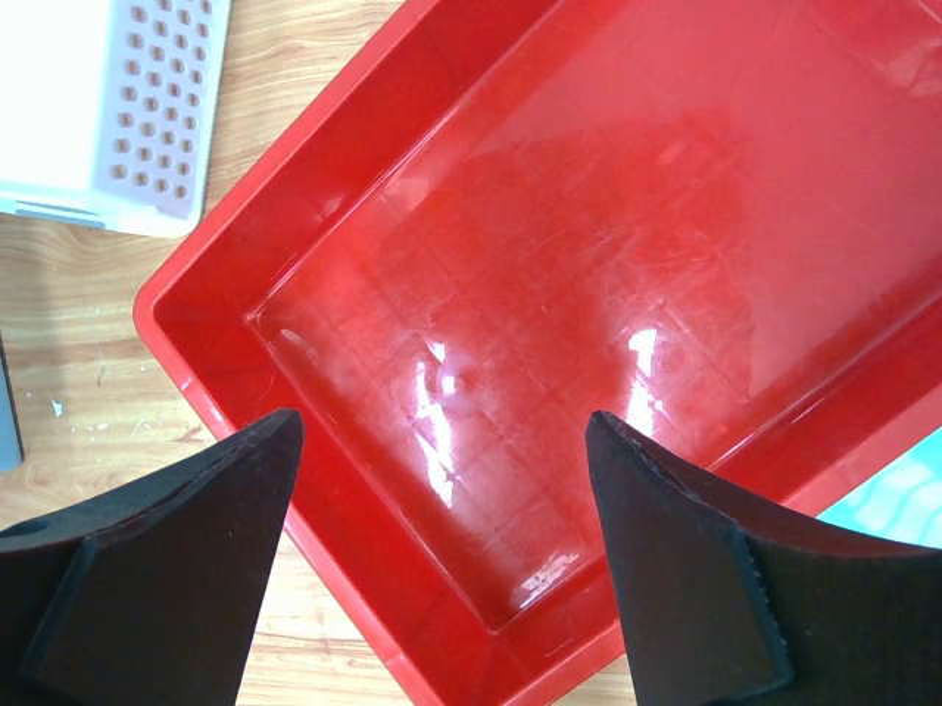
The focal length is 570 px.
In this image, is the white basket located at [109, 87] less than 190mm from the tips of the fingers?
no
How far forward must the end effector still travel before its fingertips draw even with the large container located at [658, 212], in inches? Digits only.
7.1
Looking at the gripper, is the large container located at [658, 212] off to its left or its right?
right
